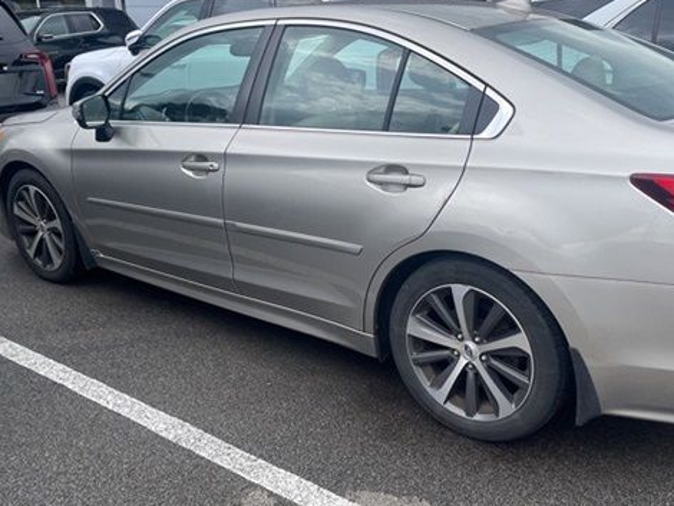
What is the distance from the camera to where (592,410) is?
2439 millimetres

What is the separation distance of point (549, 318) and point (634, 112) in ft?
2.50

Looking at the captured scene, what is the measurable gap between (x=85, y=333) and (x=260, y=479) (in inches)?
65.9

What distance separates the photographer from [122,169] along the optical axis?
379 cm

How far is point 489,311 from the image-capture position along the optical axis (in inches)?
102

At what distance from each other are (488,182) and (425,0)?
54.2 inches

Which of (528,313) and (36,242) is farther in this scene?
(36,242)

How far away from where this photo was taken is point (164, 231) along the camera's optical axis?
145 inches

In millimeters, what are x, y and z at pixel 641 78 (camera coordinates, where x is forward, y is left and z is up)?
(2806, -1216, 699)

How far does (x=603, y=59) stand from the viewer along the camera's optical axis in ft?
9.57

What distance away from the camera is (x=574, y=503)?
2.41m

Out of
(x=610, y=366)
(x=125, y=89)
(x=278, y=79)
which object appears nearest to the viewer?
(x=610, y=366)

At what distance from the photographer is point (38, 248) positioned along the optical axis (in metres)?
4.58

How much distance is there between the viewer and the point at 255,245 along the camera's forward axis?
328cm

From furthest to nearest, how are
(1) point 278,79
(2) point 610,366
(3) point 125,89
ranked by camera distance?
(3) point 125,89 > (1) point 278,79 > (2) point 610,366

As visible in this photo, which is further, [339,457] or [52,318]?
[52,318]

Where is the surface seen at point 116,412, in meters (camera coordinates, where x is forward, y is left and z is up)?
(3.09, 0.93, -0.67)

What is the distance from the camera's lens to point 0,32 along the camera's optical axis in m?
6.38

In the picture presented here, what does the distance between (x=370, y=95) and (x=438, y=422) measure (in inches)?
53.6

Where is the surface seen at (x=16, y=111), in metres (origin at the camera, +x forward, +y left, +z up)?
(6.26, 2.71, 1.20)

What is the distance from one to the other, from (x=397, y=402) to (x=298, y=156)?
1137mm

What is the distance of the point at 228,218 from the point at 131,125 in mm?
886

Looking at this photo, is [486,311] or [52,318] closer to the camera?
[486,311]
